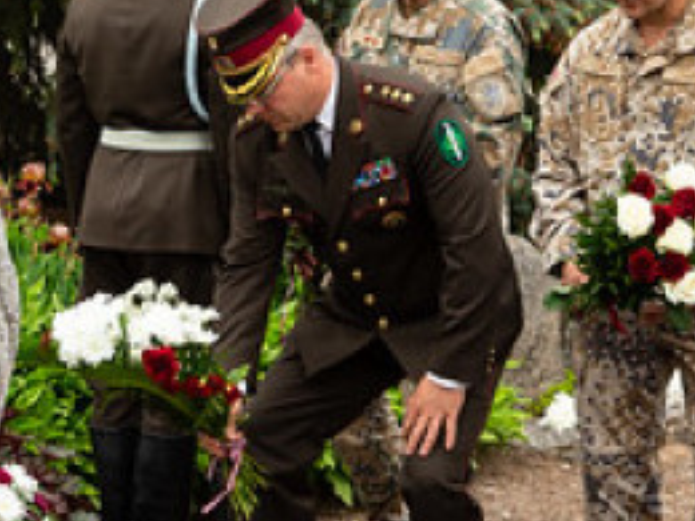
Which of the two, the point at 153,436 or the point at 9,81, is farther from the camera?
the point at 9,81

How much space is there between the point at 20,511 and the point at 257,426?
1.28 meters

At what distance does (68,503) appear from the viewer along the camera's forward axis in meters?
7.14

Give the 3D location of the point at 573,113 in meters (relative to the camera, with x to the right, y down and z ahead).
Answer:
(0.62, -0.41, 6.84)

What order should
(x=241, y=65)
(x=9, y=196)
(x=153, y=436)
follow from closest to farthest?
1. (x=241, y=65)
2. (x=153, y=436)
3. (x=9, y=196)

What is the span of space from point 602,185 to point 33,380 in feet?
6.79

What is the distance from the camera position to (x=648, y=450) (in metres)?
6.71

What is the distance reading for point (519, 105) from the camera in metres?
7.52

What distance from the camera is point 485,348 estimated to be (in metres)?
5.92

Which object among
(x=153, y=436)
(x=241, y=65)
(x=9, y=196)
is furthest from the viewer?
(x=9, y=196)

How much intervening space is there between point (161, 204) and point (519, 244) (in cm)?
319

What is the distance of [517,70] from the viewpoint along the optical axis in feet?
24.7

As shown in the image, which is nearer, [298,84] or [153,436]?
[298,84]

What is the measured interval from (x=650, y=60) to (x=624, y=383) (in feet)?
2.85

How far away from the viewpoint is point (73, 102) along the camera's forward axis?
761 centimetres

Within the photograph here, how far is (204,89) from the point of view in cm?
728

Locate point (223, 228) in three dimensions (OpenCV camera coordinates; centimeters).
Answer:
(-37, -10, 738)

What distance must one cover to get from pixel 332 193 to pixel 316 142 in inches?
5.1

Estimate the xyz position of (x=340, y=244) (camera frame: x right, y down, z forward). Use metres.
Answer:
(-0.02, -0.04, 5.90)

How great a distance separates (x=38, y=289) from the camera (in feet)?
27.9

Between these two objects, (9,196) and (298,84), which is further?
(9,196)

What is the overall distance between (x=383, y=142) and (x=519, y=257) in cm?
427

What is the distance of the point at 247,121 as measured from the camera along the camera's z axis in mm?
5998
